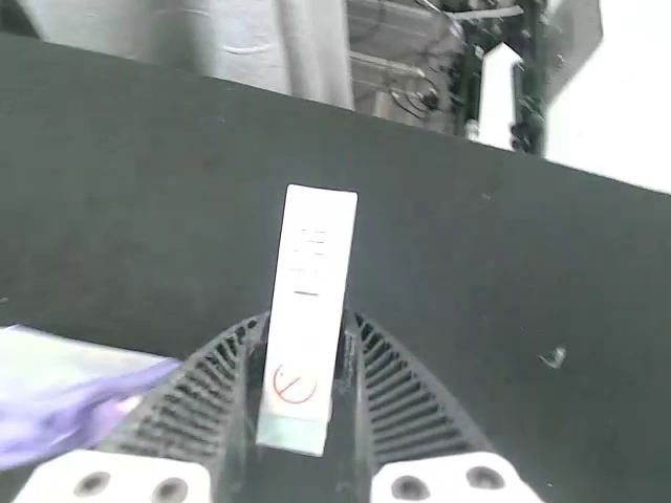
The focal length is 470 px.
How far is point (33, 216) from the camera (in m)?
0.346
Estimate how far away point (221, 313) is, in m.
0.340
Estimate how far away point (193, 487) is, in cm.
7.3
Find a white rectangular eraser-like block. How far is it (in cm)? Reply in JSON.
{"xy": [316, 253], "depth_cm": 12.1}
